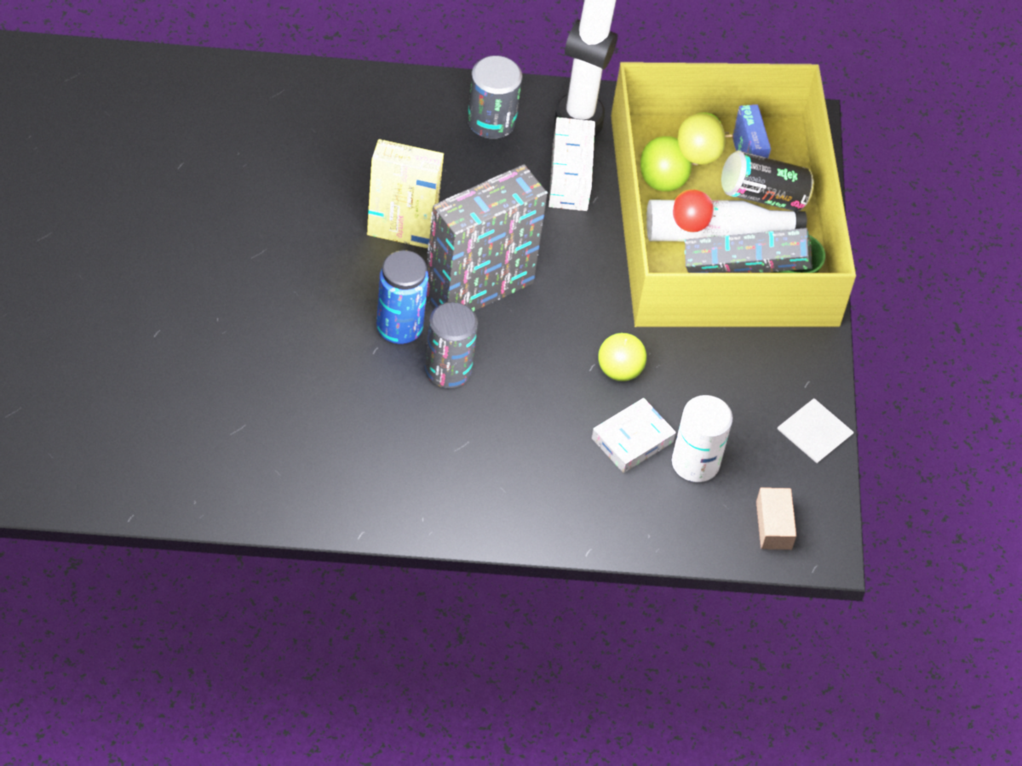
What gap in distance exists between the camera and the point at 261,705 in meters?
4.082

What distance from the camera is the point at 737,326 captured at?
12.335 ft

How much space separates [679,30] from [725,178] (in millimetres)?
1250

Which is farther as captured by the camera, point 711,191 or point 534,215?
point 711,191

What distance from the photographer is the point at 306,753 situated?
4.040 metres

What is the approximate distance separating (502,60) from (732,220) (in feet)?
1.379

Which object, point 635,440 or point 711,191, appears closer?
point 635,440

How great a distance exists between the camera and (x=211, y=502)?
11.520ft

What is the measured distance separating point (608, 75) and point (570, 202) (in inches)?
43.86

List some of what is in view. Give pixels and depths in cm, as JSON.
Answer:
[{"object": "box", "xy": [750, 132], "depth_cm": 387.6}]

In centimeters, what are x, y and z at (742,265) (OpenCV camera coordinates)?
(32.9, -16.8, 370.6)

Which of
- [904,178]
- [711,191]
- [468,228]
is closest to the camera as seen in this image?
[468,228]

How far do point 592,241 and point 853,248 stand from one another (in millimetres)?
1023

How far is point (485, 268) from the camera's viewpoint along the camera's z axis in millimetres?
3663

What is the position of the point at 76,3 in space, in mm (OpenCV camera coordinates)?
(-818, -714, 4900)

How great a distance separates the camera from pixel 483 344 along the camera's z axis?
12.148 feet

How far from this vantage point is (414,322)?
365.2cm

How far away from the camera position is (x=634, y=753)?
4089 mm
